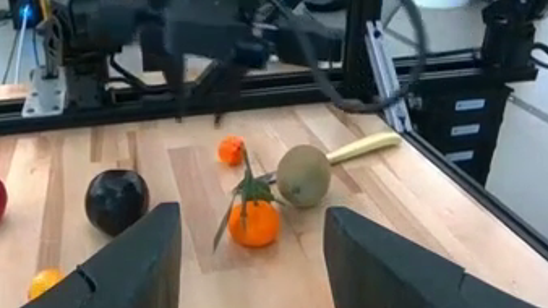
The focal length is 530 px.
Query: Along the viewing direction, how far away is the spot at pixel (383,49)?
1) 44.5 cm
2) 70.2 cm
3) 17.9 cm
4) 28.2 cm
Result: 2
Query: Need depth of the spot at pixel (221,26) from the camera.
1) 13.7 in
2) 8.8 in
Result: 1
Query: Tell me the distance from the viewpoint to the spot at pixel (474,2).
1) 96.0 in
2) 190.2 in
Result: 2
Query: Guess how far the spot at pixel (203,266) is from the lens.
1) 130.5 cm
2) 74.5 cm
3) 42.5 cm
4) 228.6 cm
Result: 3
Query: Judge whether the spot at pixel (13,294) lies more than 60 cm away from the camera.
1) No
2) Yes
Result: 1
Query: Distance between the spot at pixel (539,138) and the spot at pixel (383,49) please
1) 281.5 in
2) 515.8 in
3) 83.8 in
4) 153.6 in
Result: 3
